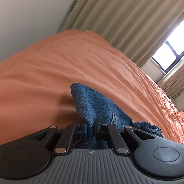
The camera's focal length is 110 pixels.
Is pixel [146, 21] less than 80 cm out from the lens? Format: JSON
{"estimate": false}
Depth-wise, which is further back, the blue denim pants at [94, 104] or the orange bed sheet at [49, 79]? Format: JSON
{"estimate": "orange bed sheet"}
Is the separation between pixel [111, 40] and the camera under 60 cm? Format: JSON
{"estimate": false}
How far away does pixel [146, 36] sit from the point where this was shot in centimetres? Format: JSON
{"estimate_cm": 123}
